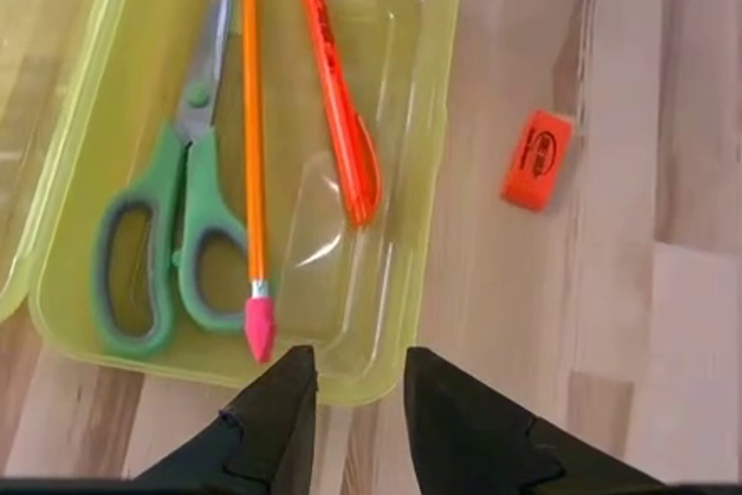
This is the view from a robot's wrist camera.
From the wrist camera's view, if the gripper slides right, is it moving toward or away from the green-handled scissors at pixel 183,166?
a) away from
b) toward
-> a
If pixel rows were numbered from the bottom of the photo upward, which of the orange pencil at pixel 261,306 or the green-handled scissors at pixel 183,166 would sit on a higher-numbered row?
a) the green-handled scissors
b) the orange pencil
-> a
